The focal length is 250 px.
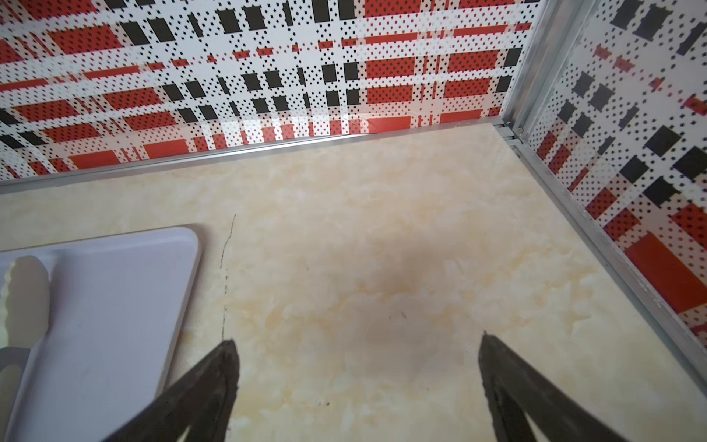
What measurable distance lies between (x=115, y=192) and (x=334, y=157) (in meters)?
0.299

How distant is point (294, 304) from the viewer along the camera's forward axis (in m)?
0.226

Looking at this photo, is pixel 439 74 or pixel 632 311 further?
pixel 439 74

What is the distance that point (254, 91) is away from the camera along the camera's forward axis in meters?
0.365

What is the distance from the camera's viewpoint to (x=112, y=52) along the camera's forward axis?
0.304m

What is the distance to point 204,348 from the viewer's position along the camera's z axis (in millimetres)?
208

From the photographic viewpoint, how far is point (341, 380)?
0.189 meters

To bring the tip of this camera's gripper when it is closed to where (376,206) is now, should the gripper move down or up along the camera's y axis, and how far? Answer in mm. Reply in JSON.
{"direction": "up", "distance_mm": 62}

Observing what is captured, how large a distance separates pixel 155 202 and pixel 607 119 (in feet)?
1.815

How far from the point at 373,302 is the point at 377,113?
0.287m

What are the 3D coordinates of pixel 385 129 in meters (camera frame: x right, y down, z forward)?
(0.049, -0.136, 0.413)

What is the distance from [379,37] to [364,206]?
0.691 feet

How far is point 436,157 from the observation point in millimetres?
336

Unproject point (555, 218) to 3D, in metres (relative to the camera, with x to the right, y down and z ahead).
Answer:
(0.213, 0.001, 0.264)

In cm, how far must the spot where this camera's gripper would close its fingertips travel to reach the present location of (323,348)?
12.2

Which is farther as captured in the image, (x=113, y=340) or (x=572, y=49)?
(x=572, y=49)

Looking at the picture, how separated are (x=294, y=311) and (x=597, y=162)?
38.4 cm

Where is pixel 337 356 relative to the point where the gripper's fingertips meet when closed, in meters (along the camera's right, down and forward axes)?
(-0.016, 0.053, 0.104)

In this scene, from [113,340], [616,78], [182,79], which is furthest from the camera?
[182,79]

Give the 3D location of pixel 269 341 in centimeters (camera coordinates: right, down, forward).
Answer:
(-7.3, 9.8, 20.9)

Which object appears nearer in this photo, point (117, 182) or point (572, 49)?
point (572, 49)

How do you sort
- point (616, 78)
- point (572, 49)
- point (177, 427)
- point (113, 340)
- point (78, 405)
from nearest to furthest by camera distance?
point (177, 427) → point (78, 405) → point (113, 340) → point (616, 78) → point (572, 49)

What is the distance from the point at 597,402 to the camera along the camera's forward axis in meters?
0.173

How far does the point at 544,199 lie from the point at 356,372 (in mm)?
265

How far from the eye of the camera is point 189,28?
0.298 metres

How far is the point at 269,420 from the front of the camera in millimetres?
177

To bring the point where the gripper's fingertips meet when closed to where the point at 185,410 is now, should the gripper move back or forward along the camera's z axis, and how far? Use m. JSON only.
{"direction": "back", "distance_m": 0.028}
